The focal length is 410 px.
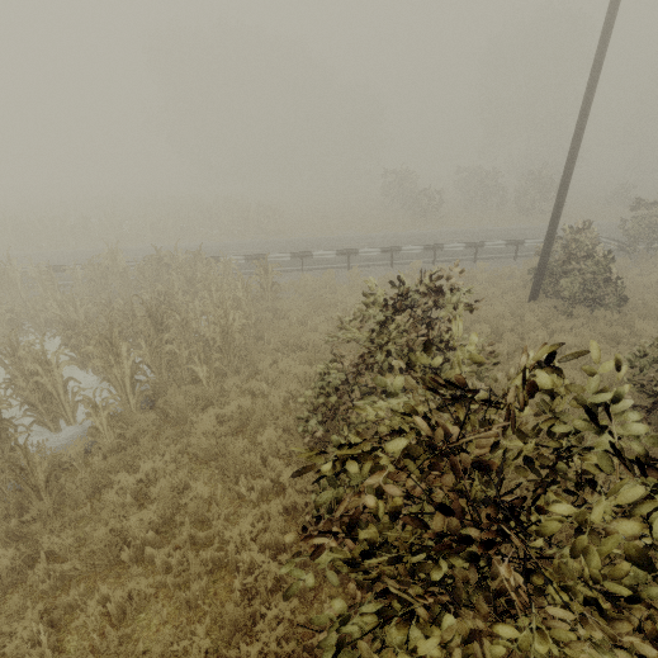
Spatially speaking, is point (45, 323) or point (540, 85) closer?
point (45, 323)

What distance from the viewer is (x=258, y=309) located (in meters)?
13.5

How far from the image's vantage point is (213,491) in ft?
21.3

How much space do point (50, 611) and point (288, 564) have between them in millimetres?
3966

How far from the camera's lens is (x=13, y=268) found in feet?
45.8

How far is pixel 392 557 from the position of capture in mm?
2469

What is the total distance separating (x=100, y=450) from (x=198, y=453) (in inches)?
70.8

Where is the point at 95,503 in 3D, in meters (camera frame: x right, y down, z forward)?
(-3.51, 2.65, 5.96)

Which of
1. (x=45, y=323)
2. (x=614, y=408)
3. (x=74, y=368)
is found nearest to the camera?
(x=614, y=408)

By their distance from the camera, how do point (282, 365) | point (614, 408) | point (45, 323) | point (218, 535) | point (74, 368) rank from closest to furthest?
point (614, 408), point (218, 535), point (282, 365), point (74, 368), point (45, 323)

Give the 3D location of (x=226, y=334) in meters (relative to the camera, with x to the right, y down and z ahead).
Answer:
(-2.43, 0.16, 9.64)

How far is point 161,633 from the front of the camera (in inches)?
172

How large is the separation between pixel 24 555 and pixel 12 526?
423 millimetres

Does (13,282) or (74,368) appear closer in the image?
(74,368)

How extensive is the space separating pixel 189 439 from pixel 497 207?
3297 cm

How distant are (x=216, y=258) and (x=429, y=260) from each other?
31.7 ft

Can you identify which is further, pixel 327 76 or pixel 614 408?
pixel 327 76

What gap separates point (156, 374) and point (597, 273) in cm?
1219
